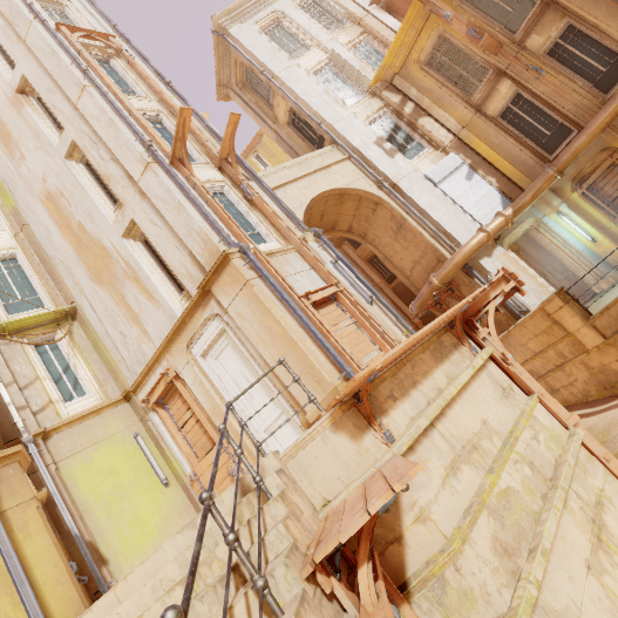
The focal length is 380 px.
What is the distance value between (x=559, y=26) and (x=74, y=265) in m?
17.9

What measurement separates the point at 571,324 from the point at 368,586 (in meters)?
10.5

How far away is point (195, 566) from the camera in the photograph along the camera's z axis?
2.15m

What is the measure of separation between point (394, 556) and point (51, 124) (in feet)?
53.9

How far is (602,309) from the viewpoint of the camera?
1015cm

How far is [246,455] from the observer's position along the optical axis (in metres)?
9.33

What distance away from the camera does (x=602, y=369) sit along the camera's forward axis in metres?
10.5

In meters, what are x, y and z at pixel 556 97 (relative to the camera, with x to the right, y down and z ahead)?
(8.51, -7.24, 12.43)

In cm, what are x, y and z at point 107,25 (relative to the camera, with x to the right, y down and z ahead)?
(-797, -1129, 1547)

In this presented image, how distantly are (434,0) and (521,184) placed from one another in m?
7.48

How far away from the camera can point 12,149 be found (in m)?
14.4

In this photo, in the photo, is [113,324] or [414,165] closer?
[113,324]

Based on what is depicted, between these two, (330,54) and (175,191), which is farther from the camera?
(330,54)

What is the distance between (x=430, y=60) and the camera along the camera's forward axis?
15.2 metres

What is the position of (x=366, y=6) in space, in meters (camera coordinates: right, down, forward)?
(2.74, -14.18, 17.53)

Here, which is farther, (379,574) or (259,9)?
(259,9)

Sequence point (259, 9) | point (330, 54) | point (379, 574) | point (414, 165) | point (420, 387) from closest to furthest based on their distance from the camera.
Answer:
point (379, 574), point (420, 387), point (414, 165), point (330, 54), point (259, 9)

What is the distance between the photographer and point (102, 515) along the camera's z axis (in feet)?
30.8

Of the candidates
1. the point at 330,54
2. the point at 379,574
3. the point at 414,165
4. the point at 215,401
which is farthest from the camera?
the point at 330,54

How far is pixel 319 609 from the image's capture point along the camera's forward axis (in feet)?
9.34

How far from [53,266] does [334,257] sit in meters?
9.74

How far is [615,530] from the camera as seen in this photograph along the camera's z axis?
18.9ft

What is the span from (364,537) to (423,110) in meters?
16.5
